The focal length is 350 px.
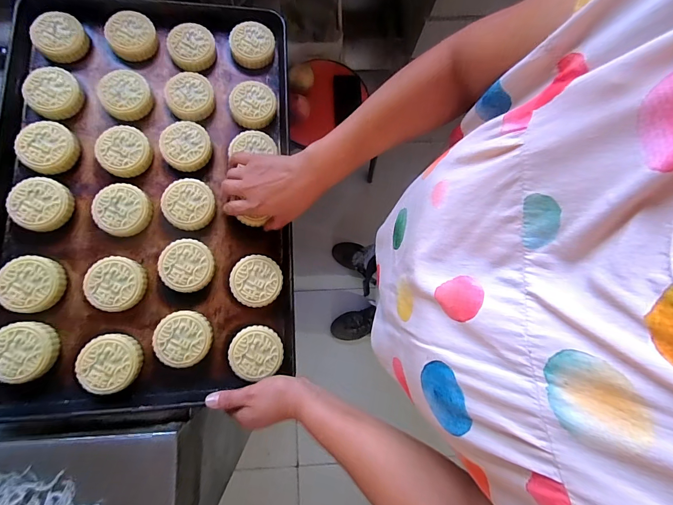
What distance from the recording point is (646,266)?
6.89 inches

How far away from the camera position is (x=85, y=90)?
493 mm

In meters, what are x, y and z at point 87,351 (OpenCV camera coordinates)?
(-0.316, 0.125, 0.429)

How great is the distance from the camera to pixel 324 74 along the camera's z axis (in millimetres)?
963

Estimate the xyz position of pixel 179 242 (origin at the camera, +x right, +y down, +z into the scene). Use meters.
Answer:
(-0.219, -0.014, 0.467)

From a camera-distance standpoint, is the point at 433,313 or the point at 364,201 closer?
the point at 433,313

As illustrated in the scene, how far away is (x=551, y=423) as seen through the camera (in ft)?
0.614

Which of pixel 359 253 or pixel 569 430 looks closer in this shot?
pixel 569 430

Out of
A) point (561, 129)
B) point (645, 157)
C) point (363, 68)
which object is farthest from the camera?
point (363, 68)

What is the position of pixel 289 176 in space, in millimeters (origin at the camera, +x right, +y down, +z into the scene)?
(-60, -95, 420)

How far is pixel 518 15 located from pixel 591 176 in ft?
0.597

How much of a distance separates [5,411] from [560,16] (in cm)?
69.7

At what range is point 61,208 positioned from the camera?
1.472ft

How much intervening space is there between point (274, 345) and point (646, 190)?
16.21 inches

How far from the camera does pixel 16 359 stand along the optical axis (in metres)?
0.410

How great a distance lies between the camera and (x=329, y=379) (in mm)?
1260

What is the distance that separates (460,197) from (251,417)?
351 millimetres

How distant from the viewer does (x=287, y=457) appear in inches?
51.21

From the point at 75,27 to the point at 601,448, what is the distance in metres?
0.745

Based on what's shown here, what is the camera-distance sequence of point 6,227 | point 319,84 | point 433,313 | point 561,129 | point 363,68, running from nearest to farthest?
point 561,129, point 433,313, point 6,227, point 319,84, point 363,68

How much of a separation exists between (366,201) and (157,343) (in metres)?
0.982

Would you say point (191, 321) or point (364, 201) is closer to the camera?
point (191, 321)

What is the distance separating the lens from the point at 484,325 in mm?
229
